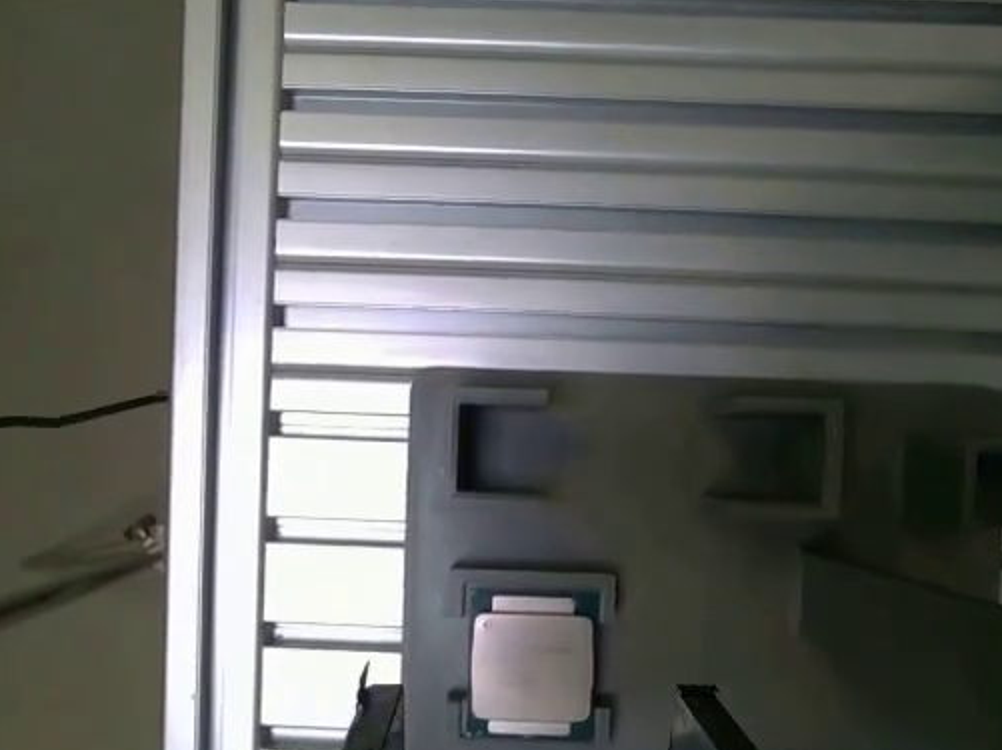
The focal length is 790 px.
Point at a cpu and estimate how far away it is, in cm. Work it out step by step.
Location: (531, 667)
Opposite edges: (532, 597), (532, 735)
Size in the image = 735 - 597 = 138 px
Real size ~ 4.9 cm
Distance = focal length * real size / size in the image = 790 * 4.9 / 138 = 28.1 cm
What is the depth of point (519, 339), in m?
0.292
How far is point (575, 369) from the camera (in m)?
0.291
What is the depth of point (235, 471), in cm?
29.7
